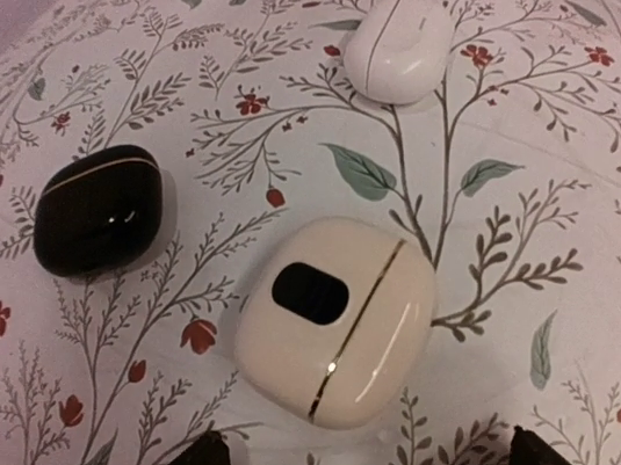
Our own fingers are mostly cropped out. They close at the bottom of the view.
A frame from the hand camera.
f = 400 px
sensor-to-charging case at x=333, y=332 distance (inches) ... 3.5
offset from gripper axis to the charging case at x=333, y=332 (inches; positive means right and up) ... -0.3, +1.3
